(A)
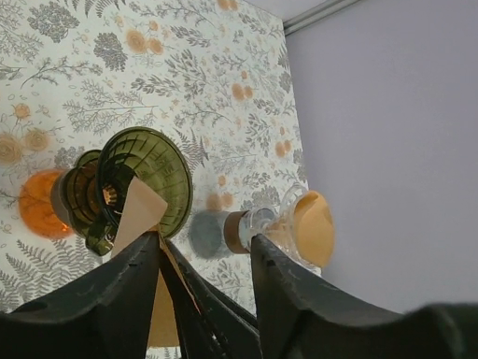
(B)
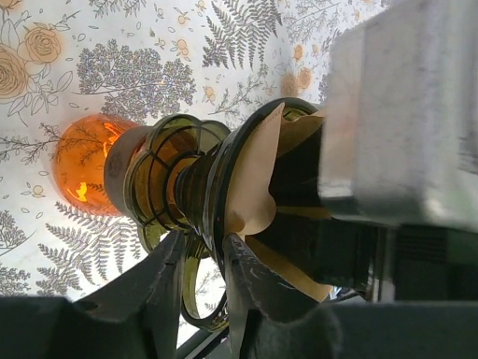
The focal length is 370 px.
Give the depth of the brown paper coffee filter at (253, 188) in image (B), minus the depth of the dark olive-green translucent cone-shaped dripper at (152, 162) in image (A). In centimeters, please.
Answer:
-22.2
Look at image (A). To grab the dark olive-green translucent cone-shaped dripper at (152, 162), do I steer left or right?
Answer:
left
